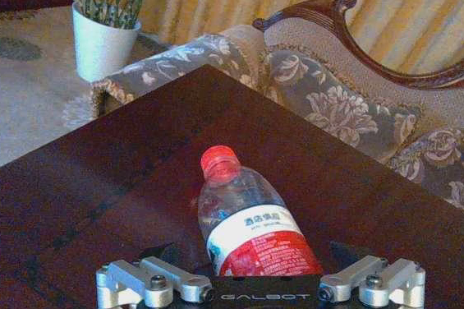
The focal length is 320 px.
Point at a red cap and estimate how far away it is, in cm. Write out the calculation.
Location: (218, 153)
Edge pixels: (201, 165), (233, 151)
Size in the image = √((233 - 201)² + (165 - 151)²) = 35 px
Actual size ≈ 2.9 cm
Distance = focal length · actual size / size in the image = 320 · 2.9 / 35 = 26.5 cm
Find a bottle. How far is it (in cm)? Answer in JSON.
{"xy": [252, 235], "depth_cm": 18.7}
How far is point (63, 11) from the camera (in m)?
2.241
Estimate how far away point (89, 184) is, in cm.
25.1
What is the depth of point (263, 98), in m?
0.477
